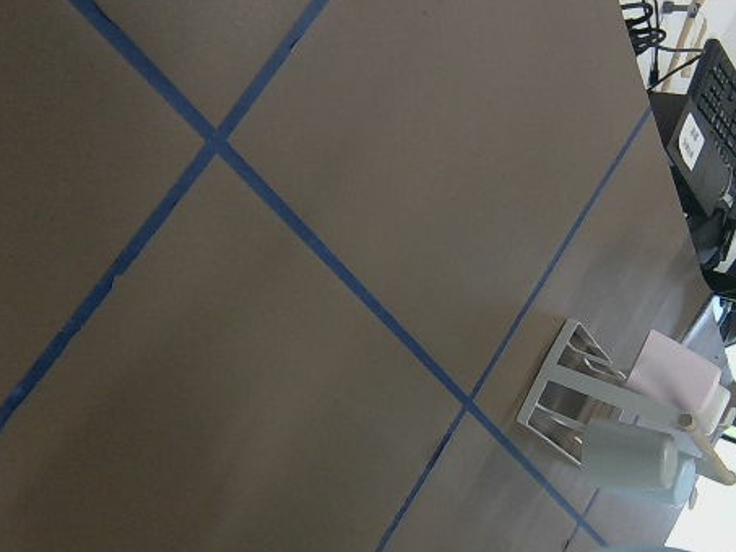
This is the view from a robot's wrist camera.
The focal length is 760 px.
In camera coordinates, the spot at pixel [458, 62] has a depth of sixty-one centimetres.
Measured from the camera, the spot at pixel [372, 450] is sixty-six centimetres away.
The spot at pixel [372, 207] appears at a camera distance of fifty-eight centimetres.
Looking at the spot at pixel [398, 517] and the spot at pixel [418, 140], what sits nearer the lens is the spot at pixel [418, 140].
Measured from the camera, the spot at pixel [317, 258] is fifty-six centimetres away.
Measured in 3D, the distance from the spot at pixel [398, 517] to the spot at pixel [372, 207] is thirty-one centimetres.
The spot at pixel [150, 408] has a depth from the camera of forty-nine centimetres.
